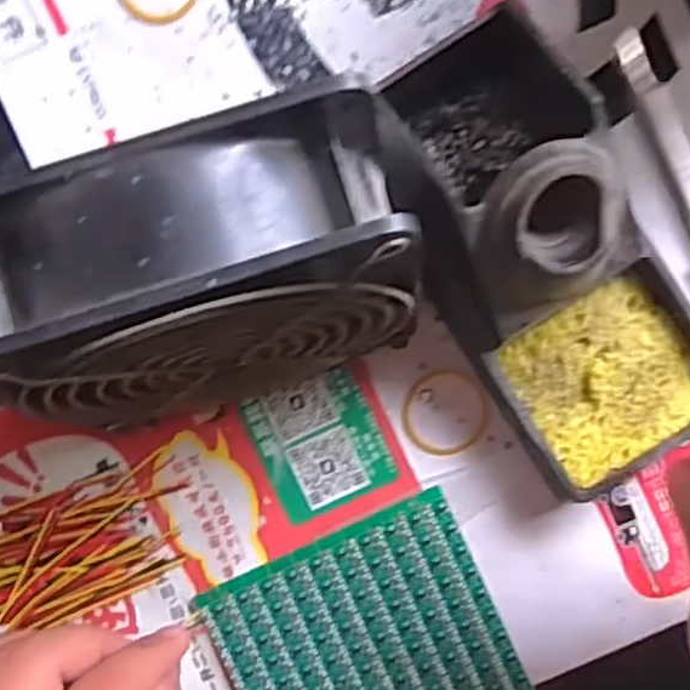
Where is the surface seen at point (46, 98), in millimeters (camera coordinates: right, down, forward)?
(-107, -87, 323)

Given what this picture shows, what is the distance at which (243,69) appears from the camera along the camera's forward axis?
1.049 feet

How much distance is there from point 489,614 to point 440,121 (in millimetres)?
178

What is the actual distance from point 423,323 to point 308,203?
0.362 feet

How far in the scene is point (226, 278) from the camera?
0.620ft

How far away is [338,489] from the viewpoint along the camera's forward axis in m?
0.30

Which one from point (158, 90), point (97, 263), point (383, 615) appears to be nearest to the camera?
point (97, 263)

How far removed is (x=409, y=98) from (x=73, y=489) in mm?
184

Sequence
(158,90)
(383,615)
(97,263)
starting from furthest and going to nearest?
(158,90) > (383,615) > (97,263)

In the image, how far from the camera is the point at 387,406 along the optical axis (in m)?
0.30

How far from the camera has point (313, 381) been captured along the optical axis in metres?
0.30

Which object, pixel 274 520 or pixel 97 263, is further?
pixel 274 520

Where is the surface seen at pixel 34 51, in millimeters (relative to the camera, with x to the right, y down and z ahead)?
(-111, -103, 324)

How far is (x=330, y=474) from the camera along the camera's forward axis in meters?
0.30

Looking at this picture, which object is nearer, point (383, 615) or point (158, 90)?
point (383, 615)

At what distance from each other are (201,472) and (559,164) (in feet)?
0.53

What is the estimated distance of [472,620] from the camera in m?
0.28

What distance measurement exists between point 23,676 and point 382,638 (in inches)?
4.66

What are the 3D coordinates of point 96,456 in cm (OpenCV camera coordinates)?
(-9.0, 4.1, 30.1)

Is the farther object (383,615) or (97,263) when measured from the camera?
(383,615)

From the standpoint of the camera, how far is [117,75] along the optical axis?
1.058 ft

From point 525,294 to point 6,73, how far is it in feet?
0.67

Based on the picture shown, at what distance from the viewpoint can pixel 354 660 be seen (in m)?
0.29
